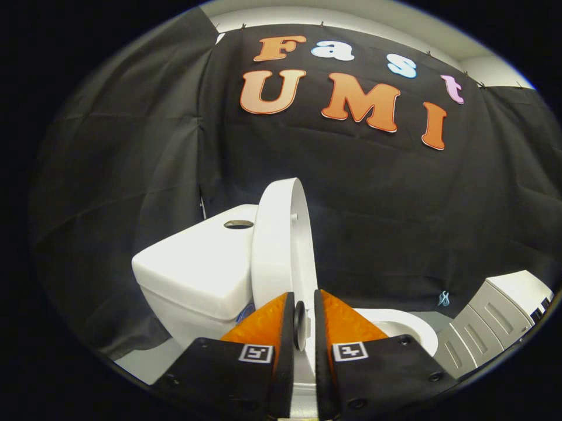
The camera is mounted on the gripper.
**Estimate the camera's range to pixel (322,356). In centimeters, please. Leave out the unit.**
5.8

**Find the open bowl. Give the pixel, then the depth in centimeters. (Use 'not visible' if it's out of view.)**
(401,327), 40.5 cm

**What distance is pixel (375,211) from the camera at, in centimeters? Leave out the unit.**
90.1

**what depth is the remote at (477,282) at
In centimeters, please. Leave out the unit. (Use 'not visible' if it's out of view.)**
not visible

